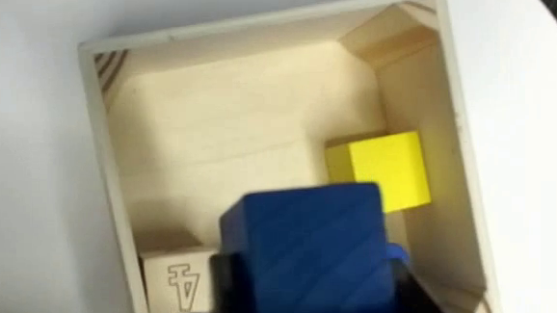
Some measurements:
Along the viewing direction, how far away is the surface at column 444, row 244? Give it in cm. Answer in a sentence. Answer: Looking through the camera, the surface at column 444, row 244 is about 29.1 cm away.
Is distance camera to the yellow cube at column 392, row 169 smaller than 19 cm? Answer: No
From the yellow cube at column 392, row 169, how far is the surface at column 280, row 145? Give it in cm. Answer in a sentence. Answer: A straight line from the yellow cube at column 392, row 169 to the surface at column 280, row 145 would be 5.1 cm long.
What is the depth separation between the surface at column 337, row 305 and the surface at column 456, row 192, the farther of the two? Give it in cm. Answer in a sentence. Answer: The surface at column 456, row 192 is farther from the camera than the surface at column 337, row 305 by 13.3 cm.
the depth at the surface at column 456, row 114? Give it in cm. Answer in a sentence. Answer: From the look of it, the surface at column 456, row 114 is 27.6 cm from the camera.
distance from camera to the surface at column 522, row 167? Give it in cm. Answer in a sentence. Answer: Looking through the camera, the surface at column 522, row 167 is about 34.7 cm away.
